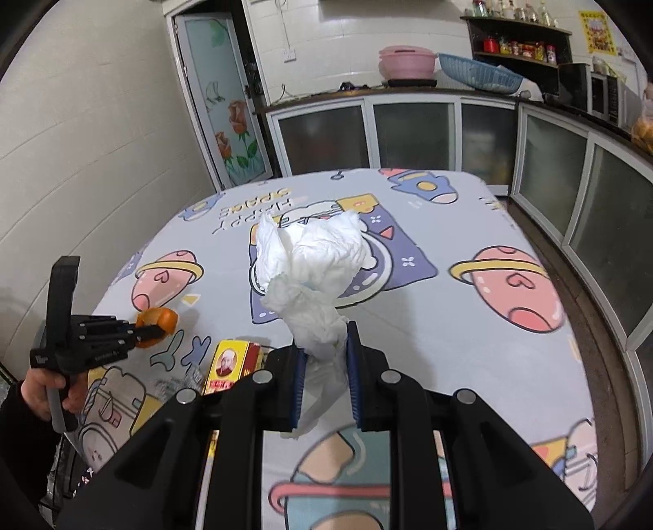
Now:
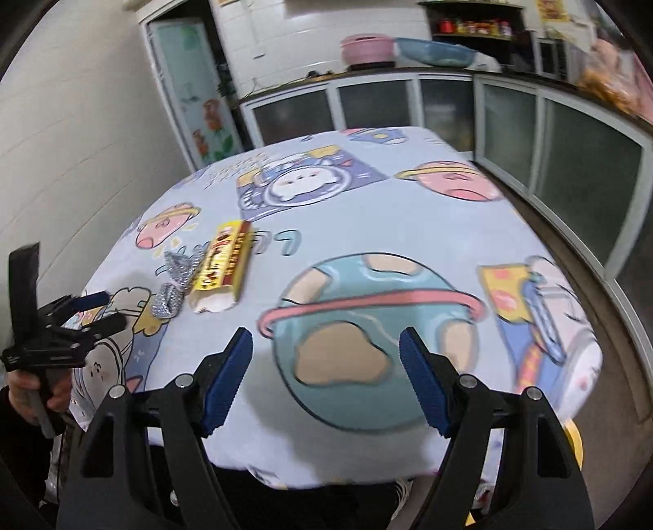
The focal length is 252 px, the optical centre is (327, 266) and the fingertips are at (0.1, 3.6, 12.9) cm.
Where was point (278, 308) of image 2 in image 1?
[291, 482]
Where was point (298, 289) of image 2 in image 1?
[316, 460]
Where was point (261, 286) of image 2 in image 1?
[277, 445]
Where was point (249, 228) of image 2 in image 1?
[258, 361]
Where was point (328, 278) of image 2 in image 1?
[352, 452]
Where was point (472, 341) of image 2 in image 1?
out of view
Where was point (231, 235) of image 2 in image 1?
[233, 370]
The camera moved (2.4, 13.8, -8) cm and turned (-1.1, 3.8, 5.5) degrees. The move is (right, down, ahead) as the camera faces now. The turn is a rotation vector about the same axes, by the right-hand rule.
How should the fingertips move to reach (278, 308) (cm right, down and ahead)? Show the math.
In image 1: (291, 482)
Lens distortion: too large to triangulate
Depth by eye: about 23.0 cm
Right of the camera = (x - centre x) * depth / focal length = (278 - 327) * 23.0 / 252 = -4.5 cm
Down from the camera = (y - centre y) * depth / focal length = (308 - 266) * 23.0 / 252 = 3.8 cm
Offset = (right, down, depth) - fingertips = (-4.5, 3.8, 23.0) - (0.1, 3.6, 12.9) = (-4.6, 0.2, 10.1) cm
Would the fingertips close on that exact spot? no
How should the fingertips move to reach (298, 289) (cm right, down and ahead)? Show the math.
In image 1: (316, 460)
Lens distortion: too large to triangulate
Depth by eye: about 24.5 cm
Right of the camera = (x - centre x) * depth / focal length = (298 - 327) * 24.5 / 252 = -2.8 cm
Down from the camera = (y - centre y) * depth / focal length = (289 - 266) * 24.5 / 252 = 2.2 cm
Offset = (right, down, depth) - fingertips = (-2.8, 2.2, 24.5) - (0.1, 3.6, 12.9) = (-2.9, -1.4, 11.6) cm
Would the fingertips close on that exact spot? no
